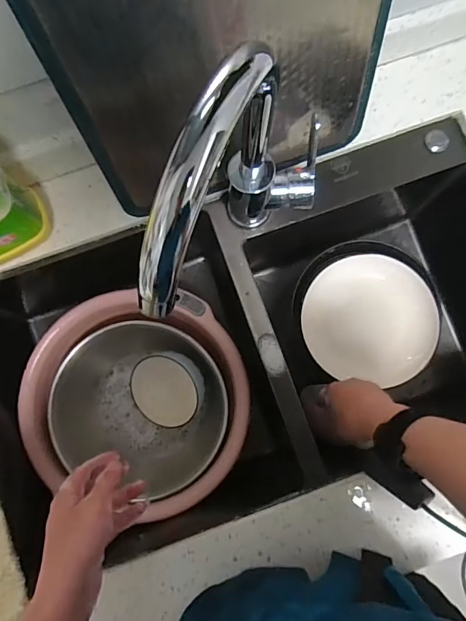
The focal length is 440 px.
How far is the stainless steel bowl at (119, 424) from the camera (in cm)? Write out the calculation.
Edges: (46, 413), (228, 413)
True span ≈ 26.5 cm
Span in pixels = 228 - 46 = 182 px
Distance from the camera = focal length × true span / span in pixels = 440 × 26.5 / 182 = 64.1 cm
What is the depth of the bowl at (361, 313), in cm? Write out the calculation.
Edges: (300, 321), (440, 321)
True span ≈ 19.4 cm
Span in pixels = 440 - 300 = 140 px
Distance from the camera = focal length × true span / span in pixels = 440 × 19.4 / 140 = 61.0 cm
